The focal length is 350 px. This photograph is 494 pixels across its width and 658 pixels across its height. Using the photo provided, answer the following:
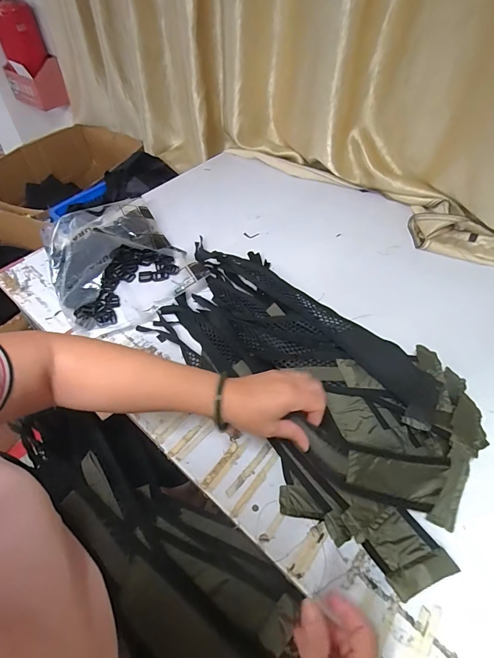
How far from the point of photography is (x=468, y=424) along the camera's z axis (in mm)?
514

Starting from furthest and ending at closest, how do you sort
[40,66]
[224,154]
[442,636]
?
1. [40,66]
2. [224,154]
3. [442,636]

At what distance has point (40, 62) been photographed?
1388 mm

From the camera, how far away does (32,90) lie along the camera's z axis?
1.470 metres

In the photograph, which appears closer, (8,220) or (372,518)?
(372,518)

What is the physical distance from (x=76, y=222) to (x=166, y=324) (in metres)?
0.304

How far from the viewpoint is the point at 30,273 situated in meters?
0.697

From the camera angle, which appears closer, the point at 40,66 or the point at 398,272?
the point at 398,272

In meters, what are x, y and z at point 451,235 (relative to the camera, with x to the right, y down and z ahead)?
(0.442, -0.205, 0.773)

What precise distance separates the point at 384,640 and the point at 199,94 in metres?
1.238

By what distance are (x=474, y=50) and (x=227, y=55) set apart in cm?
59.3

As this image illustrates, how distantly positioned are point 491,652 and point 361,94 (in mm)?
980

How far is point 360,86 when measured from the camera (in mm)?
799

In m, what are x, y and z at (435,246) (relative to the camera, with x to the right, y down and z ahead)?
(0.402, -0.179, 0.766)

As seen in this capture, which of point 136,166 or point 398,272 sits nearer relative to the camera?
point 398,272

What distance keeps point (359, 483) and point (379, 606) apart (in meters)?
0.123

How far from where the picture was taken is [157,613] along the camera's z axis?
1.219 ft

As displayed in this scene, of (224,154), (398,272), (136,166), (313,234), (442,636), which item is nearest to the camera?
(442,636)

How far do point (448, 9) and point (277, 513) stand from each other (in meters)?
0.911

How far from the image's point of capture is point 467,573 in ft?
1.392

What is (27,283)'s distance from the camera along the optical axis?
0.689 metres

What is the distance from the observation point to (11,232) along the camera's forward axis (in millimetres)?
1133

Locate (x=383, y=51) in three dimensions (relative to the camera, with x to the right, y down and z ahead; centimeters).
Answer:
(30.4, -62.5, 76.7)
